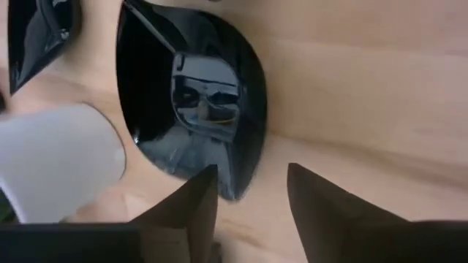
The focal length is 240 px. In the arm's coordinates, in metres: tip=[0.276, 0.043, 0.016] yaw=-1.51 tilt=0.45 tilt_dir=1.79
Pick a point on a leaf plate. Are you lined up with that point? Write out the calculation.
Leaf plate: at (191, 95)
Where the gripper would land: (259, 169)
Gap right in the picture ≈ -0.038 m
Gap up in the picture ≈ 0.030 m
Picture right, in the arm's axes = (cos(yaw), sin(yaw)) = (cos(-1.51), sin(-1.51)) = (0.061, -0.998)
Picture up, in the arm's axes = (-sin(yaw), cos(yaw)) = (0.998, 0.061)
Move = gap right × picture right + gap up × picture up = -0.038 × (0.061, -0.998) + 0.030 × (0.998, 0.061) = (0.028, 0.040) m
Goal = tip + move = (0.276, 0.043) + (0.028, 0.040) = (0.304, 0.083) m
Length of the move = √(0.028² + 0.040²) = 0.049 m
Lined up (within 0.02 m)? 0.049 ≥ 0.02, so no
